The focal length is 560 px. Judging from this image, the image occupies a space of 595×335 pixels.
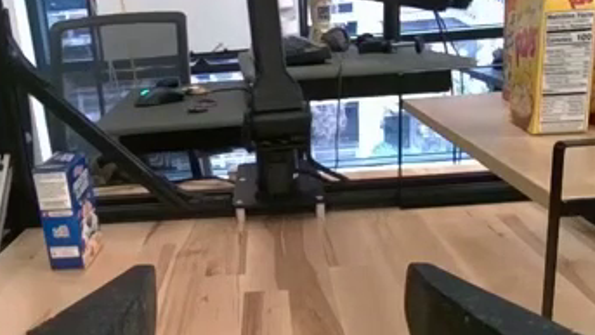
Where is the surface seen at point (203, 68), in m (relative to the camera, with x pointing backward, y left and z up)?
(-3.295, 0.558, 0.580)

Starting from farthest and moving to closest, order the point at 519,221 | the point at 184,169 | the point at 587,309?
the point at 184,169 → the point at 519,221 → the point at 587,309

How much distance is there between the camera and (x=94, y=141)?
2.428 ft

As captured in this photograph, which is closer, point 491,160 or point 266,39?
point 491,160

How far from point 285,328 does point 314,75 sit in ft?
2.468

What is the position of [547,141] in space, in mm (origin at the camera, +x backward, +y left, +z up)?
(-492, -205, 21)

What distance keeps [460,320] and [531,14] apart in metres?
0.478

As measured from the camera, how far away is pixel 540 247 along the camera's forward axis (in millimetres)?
644

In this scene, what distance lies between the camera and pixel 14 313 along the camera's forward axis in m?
0.530

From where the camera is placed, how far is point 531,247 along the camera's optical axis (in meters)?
0.645

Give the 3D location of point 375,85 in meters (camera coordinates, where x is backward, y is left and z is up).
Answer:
(-1.168, -0.153, 0.164)

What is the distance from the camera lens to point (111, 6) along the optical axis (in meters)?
3.266

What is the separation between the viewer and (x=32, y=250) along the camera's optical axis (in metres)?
0.681

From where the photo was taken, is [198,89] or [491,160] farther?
[198,89]

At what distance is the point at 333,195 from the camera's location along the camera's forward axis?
80.1 cm

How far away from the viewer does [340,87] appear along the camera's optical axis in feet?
3.794

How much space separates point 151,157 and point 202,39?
7.618 feet

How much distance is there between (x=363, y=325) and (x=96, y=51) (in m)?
1.691

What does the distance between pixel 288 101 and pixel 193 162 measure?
477 mm

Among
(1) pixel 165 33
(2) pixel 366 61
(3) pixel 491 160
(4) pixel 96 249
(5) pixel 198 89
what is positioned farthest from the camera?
(1) pixel 165 33

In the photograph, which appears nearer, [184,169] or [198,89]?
[184,169]

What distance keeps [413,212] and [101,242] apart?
41.1cm

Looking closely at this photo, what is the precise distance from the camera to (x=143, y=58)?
1.887 meters
